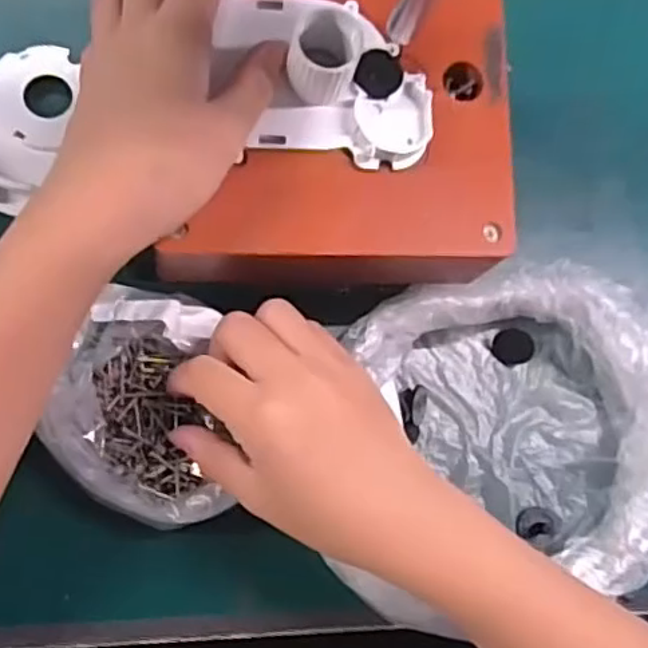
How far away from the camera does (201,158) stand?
11.23 inches

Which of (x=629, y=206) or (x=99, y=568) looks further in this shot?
(x=629, y=206)

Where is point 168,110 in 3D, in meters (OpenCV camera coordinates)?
(-0.056, -0.075, 0.271)

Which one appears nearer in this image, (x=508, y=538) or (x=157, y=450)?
(x=508, y=538)

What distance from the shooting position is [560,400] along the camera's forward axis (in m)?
0.394

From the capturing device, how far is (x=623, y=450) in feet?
1.257

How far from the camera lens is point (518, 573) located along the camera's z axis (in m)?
0.301

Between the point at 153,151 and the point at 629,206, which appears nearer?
the point at 153,151

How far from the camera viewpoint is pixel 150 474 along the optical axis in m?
0.329

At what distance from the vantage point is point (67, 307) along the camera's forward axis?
0.903ft

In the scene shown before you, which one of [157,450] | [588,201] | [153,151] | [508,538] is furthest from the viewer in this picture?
[588,201]

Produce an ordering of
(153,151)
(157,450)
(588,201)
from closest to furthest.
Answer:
(153,151) < (157,450) < (588,201)

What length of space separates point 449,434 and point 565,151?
168 mm

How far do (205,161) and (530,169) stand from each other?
208mm

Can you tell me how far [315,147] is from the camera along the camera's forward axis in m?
0.321

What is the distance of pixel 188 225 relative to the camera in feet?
0.997

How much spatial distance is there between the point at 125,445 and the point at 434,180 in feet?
0.582

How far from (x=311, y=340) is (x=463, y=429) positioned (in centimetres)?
11.2

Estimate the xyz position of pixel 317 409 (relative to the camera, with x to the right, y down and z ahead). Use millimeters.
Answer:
(-3, 33, 288)

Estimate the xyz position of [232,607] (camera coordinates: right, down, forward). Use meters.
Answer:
(-0.043, 0.135, 0.340)

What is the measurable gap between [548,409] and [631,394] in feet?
0.127

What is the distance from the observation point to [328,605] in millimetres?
346

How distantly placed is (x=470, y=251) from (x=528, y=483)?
5.05 inches
